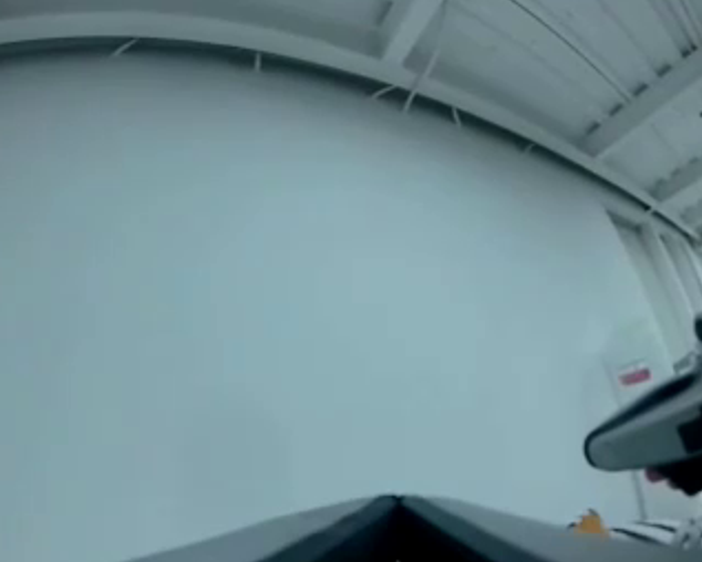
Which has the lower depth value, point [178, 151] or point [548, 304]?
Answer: point [178, 151]
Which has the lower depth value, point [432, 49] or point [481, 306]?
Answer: point [481, 306]
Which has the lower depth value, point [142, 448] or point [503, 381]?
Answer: point [142, 448]
